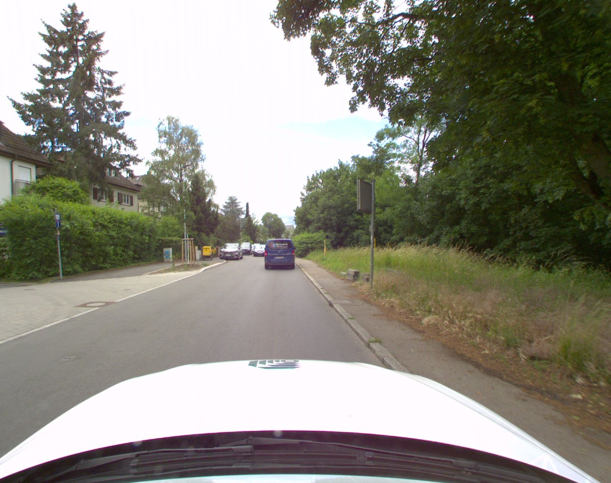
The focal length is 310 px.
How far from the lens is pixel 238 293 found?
9.44 m

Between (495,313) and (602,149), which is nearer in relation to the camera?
(495,313)

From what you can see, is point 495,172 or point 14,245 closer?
point 14,245

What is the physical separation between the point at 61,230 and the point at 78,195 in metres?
7.27

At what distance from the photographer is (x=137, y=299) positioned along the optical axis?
27.1 feet

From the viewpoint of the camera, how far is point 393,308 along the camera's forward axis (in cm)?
703

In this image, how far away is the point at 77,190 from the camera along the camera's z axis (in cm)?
1839

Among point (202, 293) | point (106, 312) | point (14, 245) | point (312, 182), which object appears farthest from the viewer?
point (312, 182)

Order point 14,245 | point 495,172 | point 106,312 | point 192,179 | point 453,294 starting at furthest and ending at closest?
point 192,179 → point 495,172 → point 14,245 → point 106,312 → point 453,294

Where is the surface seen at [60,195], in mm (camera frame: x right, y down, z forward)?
(-15088, -2791, 17355)

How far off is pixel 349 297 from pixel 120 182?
37034 millimetres

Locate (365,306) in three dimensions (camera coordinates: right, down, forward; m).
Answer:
(1.31, 1.46, 7.28)

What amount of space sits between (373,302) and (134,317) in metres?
5.51

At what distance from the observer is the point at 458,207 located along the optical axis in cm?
2026

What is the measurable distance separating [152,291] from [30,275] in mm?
7077

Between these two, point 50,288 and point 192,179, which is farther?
point 192,179

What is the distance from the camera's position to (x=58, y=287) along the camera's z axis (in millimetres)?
10453

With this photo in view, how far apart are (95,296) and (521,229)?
21.0m

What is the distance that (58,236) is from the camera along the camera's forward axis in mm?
12609

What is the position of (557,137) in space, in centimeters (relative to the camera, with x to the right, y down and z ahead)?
(454, -188, 626)

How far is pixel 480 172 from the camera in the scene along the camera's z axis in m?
17.8

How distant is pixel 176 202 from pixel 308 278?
90.2ft

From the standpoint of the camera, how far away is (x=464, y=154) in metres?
6.44
